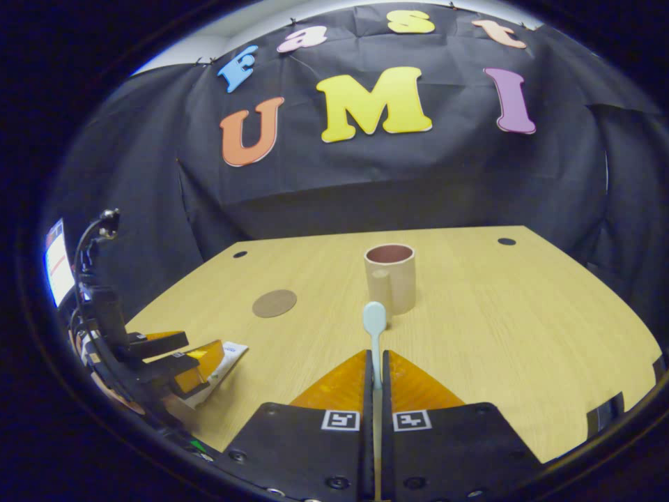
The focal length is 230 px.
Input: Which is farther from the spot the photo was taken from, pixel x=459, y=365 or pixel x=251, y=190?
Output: Pixel x=251, y=190 is the more distant one.
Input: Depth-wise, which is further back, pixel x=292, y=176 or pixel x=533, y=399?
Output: Pixel x=292, y=176, I'd say.
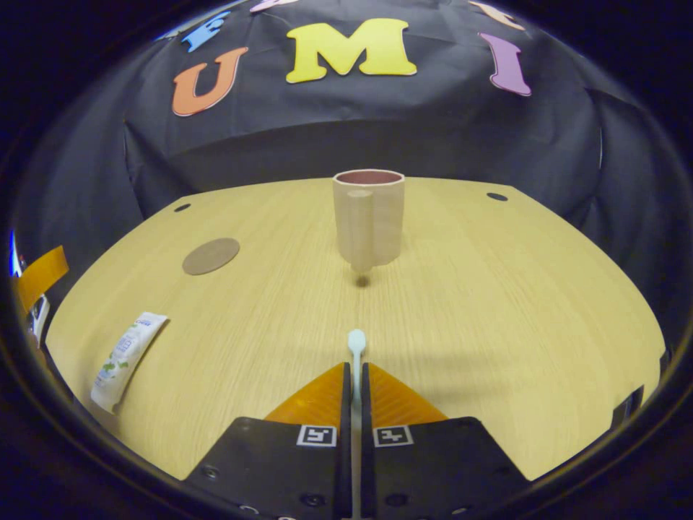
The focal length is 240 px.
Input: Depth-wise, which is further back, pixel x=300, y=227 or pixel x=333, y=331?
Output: Pixel x=300, y=227, I'd say.
